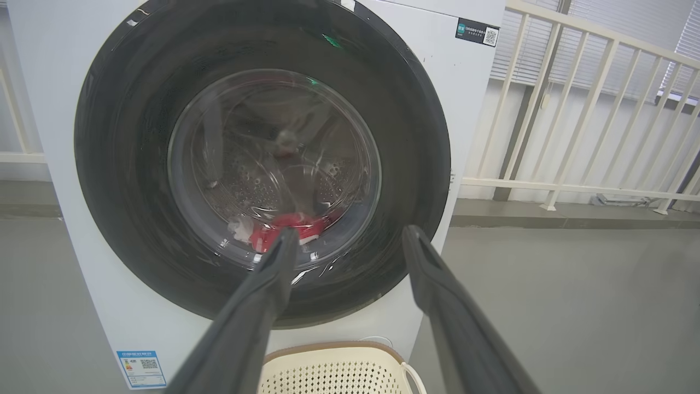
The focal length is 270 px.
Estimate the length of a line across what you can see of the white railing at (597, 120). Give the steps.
Physical size: about 88.9 cm
Endpoints: (580, 192), (619, 33)
Size in the image = sqrt((619 - 580)^2 + (192 - 33)^2) = 164 px
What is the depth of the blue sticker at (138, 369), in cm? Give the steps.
Physical size: about 7.0 cm
Endpoints: (123, 370), (161, 368)
Size in the image = sqrt((161 - 123)^2 + (370 - 368)^2) = 38 px
Distance from the camera = focal length * physical size / size in the image = 270 * 7.0 / 38 = 49.7 cm
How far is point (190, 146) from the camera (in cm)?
37.7
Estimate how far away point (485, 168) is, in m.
1.62
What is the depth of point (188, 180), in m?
0.40
